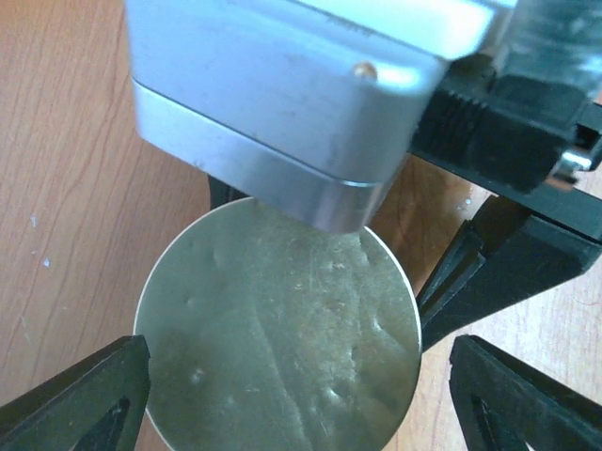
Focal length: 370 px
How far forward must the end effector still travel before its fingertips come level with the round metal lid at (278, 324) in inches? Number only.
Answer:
0.4
